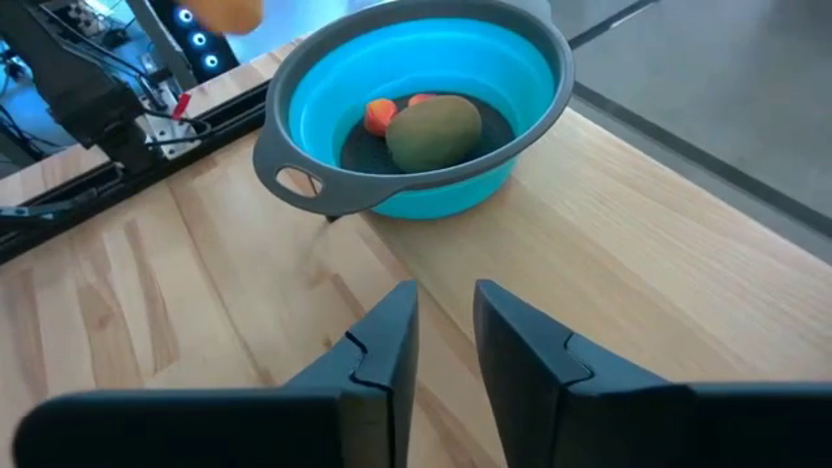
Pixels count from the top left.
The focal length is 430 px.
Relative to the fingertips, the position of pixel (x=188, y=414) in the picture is lower.
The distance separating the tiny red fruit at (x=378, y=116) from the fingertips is 257 mm.
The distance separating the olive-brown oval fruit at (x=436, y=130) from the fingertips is 199 mm.
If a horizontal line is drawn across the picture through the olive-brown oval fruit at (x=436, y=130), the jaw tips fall below it.
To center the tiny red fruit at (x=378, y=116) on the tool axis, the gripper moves 39 mm left and 24 mm up.
